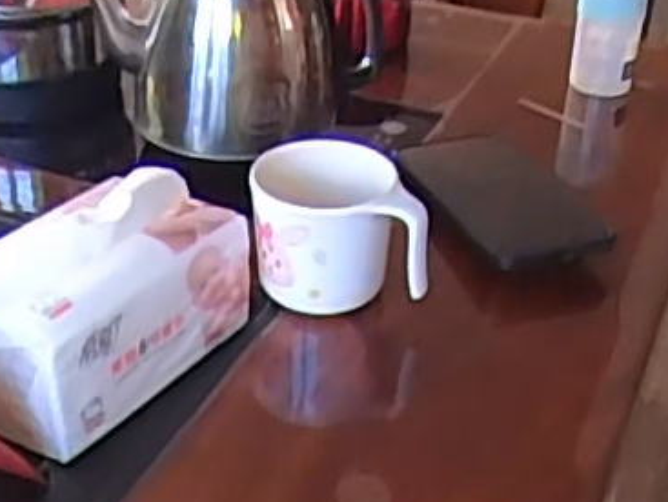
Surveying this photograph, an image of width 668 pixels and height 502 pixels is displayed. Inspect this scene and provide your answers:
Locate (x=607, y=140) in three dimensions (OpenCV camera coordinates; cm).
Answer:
(21.6, -8.7, 86.8)

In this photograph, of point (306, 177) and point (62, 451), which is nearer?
point (62, 451)

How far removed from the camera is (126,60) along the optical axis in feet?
2.301

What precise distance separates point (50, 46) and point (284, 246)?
0.290 metres

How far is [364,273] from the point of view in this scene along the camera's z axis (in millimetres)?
575

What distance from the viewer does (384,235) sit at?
563mm

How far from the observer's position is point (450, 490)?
19.24 inches

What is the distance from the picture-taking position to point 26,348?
47.6cm

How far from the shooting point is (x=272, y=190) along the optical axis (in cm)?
55.2

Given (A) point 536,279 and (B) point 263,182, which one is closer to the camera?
(B) point 263,182

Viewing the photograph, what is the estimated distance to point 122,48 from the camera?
693 millimetres

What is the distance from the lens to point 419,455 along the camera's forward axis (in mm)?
507

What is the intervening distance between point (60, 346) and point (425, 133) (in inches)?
16.29

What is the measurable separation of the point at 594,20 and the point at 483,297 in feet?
1.126

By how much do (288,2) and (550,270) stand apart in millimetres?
265

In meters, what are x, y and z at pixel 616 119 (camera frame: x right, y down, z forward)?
(0.223, -0.105, 0.866)

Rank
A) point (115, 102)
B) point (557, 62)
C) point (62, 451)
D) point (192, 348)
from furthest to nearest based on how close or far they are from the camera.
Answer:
point (557, 62), point (115, 102), point (192, 348), point (62, 451)

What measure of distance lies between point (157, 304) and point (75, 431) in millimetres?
68

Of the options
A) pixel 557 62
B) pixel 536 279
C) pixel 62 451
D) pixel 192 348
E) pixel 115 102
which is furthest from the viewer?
pixel 557 62

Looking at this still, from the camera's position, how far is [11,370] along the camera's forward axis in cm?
48.9

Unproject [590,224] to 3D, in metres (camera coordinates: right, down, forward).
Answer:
(0.189, -0.020, 0.806)

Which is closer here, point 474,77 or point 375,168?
point 375,168

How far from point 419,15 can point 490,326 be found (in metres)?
0.462
